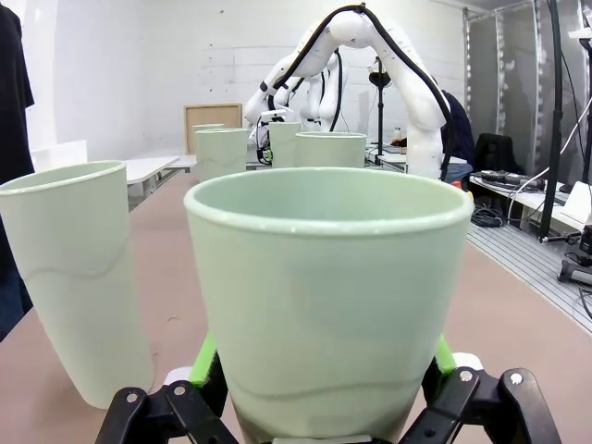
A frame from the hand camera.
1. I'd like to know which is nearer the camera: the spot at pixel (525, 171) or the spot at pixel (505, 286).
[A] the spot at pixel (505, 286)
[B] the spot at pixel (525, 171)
A
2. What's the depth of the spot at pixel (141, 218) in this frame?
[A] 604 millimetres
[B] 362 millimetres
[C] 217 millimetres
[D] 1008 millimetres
A
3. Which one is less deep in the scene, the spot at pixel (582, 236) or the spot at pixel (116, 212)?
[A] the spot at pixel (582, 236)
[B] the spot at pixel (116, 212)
B
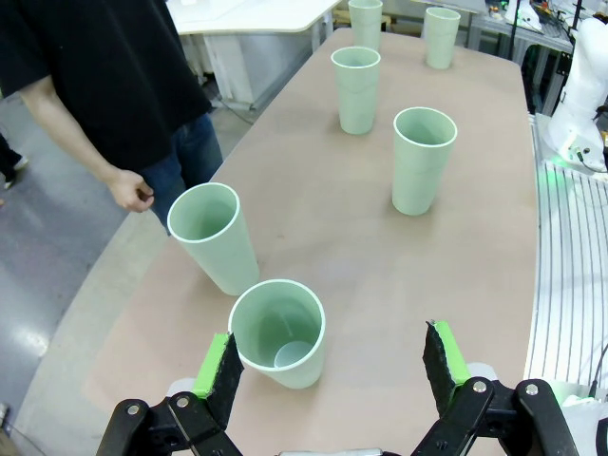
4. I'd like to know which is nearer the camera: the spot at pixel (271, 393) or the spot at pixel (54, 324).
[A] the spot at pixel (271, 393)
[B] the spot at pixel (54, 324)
A
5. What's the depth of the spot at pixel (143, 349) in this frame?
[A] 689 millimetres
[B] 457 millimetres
B
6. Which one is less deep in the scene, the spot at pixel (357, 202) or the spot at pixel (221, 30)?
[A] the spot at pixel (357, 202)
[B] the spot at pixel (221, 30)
A
